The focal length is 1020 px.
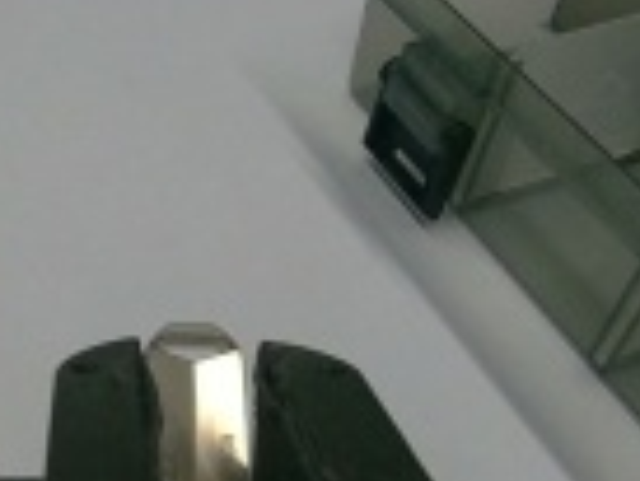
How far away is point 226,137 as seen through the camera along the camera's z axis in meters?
0.246

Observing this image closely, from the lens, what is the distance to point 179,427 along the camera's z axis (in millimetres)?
91

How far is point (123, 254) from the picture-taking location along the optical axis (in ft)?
0.702

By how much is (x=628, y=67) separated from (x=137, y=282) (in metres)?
0.112

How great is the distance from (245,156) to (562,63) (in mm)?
70

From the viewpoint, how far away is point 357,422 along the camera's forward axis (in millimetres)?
87

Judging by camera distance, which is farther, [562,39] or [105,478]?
[562,39]

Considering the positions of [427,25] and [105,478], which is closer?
[105,478]

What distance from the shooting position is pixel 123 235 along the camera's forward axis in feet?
0.714

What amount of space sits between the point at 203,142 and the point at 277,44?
0.147 feet

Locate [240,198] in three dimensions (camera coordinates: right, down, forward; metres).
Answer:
(-0.018, -0.009, 0.232)

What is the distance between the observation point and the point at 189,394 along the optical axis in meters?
0.092

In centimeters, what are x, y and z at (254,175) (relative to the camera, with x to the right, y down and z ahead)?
(-1.6, -1.5, 23.8)

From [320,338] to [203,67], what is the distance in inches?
3.58

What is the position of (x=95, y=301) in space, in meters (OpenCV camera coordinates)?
(-0.046, 0.012, 0.204)

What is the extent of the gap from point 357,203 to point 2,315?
85 mm

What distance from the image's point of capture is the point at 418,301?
0.219m

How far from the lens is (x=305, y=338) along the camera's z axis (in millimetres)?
206

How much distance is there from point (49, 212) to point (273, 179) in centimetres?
5.2

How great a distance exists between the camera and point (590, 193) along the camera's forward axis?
197 mm
